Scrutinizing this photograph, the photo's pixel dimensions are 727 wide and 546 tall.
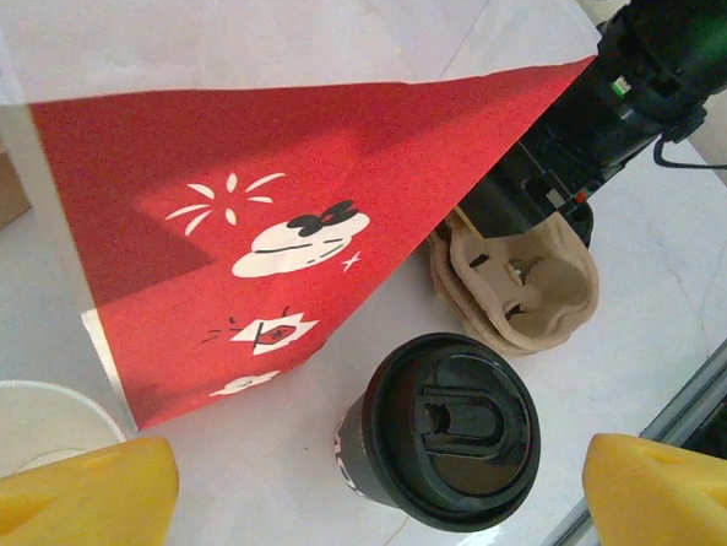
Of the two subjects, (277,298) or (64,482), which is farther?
(277,298)

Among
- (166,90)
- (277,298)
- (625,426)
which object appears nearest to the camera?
(166,90)

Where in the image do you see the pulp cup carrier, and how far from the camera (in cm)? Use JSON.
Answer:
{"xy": [524, 287], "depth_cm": 37.1}

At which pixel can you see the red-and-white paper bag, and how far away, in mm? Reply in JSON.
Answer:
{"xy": [261, 232], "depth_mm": 111}

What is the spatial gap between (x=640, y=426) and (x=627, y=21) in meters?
0.322

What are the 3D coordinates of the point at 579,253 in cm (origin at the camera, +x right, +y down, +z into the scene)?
(15.6, -1.4, 34.5)

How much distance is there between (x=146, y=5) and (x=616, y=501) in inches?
4.22

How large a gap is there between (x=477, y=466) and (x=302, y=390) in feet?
0.468

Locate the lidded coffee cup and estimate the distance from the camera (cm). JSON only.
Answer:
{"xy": [451, 428], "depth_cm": 20.2}

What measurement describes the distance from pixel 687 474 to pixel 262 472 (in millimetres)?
256

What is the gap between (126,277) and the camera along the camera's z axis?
0.102 m

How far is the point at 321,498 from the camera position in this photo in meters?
0.289

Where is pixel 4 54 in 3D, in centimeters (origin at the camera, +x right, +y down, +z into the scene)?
(-4.1, -2.5, 5.6)

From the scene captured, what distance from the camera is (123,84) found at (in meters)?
0.061

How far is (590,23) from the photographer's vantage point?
108 millimetres

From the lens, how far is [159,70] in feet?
0.209

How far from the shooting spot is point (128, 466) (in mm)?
79

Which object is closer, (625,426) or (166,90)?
(166,90)

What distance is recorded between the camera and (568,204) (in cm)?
24.3

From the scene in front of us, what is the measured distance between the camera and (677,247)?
501 millimetres
